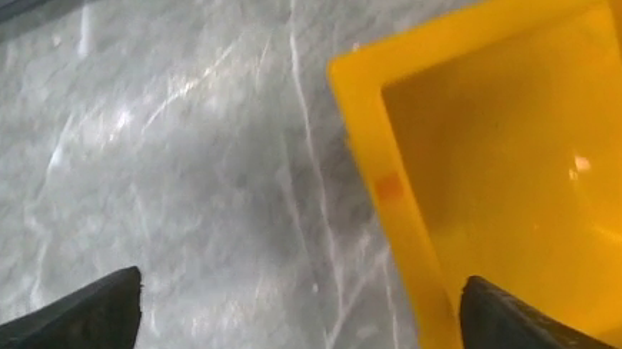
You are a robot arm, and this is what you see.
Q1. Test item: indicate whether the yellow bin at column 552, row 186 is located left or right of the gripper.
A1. right

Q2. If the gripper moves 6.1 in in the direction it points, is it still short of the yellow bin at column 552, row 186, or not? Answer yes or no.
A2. no

